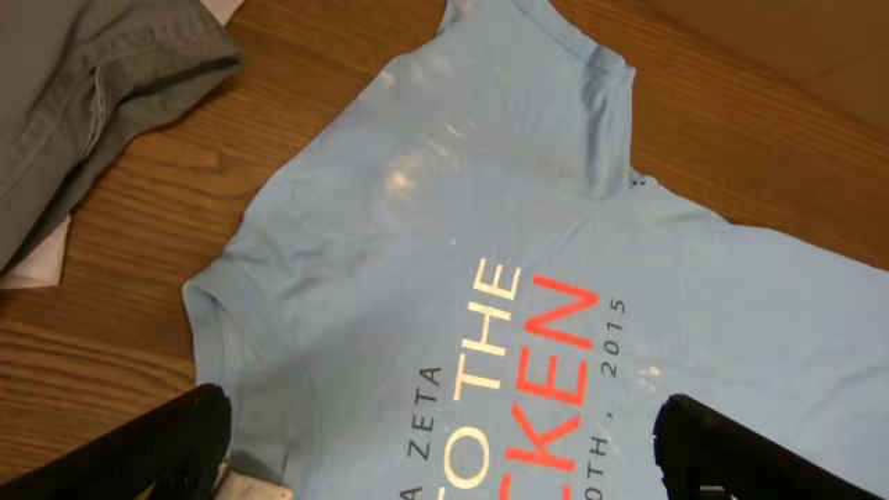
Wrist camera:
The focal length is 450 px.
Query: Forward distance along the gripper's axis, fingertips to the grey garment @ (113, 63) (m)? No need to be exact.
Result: around 0.16 metres
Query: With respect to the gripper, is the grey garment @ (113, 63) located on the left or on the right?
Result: left
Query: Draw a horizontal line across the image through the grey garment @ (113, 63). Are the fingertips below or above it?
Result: below
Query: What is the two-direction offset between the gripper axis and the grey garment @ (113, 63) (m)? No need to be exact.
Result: 0.16 metres left, then 0.06 metres up
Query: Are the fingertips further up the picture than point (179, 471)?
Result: yes
